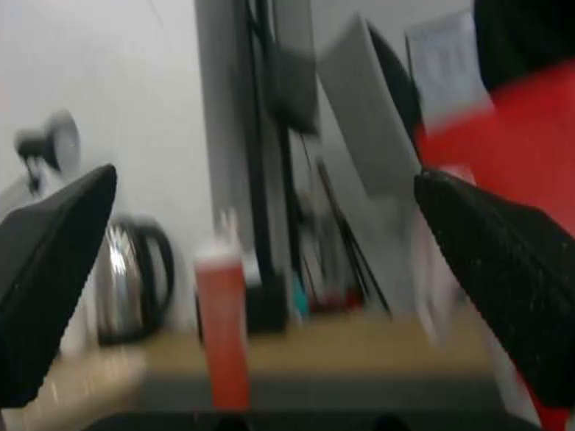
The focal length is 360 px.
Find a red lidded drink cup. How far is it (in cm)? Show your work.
Position in the image: (221, 330)
Opposite edges: (199, 314), (245, 310)
Apparent span = √((245 - 199)² + (314 - 310)²) = 46 px
Actual span ≈ 6.9 cm
Distance from the camera = focal length × actual span / apparent span = 360 × 6.9 / 46 = 54.0 cm
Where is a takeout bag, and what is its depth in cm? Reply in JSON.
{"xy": [528, 140], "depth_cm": 26.2}
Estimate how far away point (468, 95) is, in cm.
251.7
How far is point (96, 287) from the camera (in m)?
0.88
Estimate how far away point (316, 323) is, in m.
0.83
